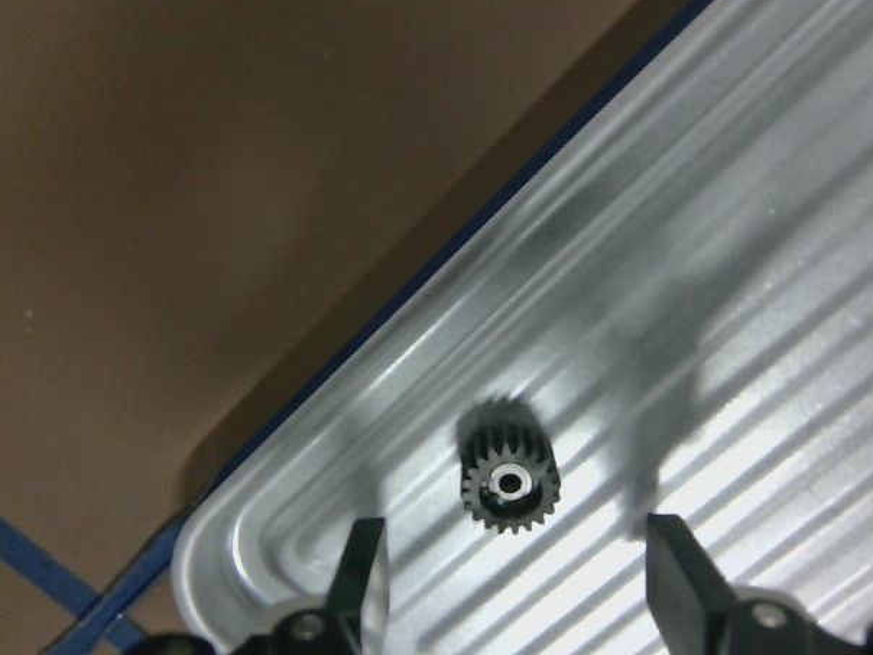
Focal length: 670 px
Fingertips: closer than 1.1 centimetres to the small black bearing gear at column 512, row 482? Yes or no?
No.

